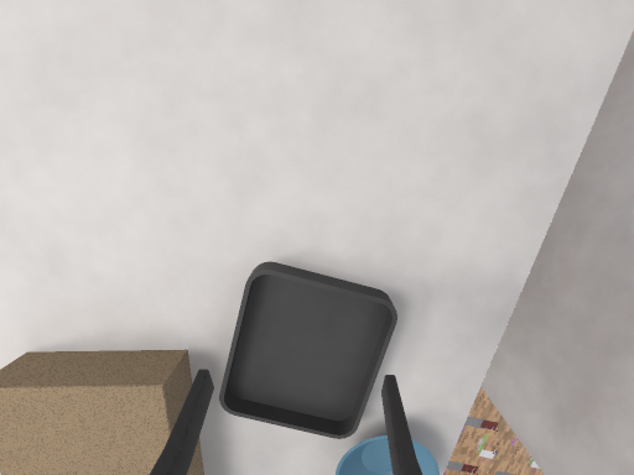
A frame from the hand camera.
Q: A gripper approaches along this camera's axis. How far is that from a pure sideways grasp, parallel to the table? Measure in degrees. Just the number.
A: 76
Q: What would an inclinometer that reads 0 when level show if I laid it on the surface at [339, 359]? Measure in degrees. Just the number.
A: 0
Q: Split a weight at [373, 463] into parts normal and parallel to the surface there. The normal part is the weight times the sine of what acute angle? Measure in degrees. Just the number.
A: 89
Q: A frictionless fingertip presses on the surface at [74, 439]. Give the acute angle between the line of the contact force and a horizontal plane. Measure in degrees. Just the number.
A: 90
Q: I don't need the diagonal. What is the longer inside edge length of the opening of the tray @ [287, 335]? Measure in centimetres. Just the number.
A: 13
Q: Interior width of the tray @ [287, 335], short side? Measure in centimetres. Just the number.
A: 11
